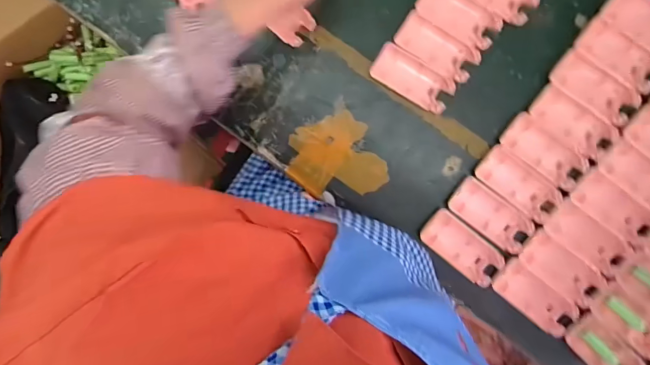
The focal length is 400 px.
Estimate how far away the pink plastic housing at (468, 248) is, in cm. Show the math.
Opposite edges: (428, 221), (496, 276)
True size ≈ 10.2 cm
Size in the image = √((496 − 428)² + (276 − 221)²) = 87 px
Depth = focal length × true size / size in the image = 400 × 10.2 / 87 = 46.9 cm
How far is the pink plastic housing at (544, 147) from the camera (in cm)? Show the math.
Opposite edges: (509, 125), (577, 179)
True size ≈ 9.9 cm
Size in the image = √((577 − 509)² + (179 − 125)²) = 87 px
Depth = focal length × true size / size in the image = 400 × 9.9 / 87 = 45.5 cm
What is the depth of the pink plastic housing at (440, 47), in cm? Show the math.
Opposite edges: (399, 27), (468, 75)
True size ≈ 9.7 cm
Size in the image = √((468 − 399)² + (75 − 27)²) = 84 px
Depth = focal length × true size / size in the image = 400 × 9.7 / 84 = 46.2 cm
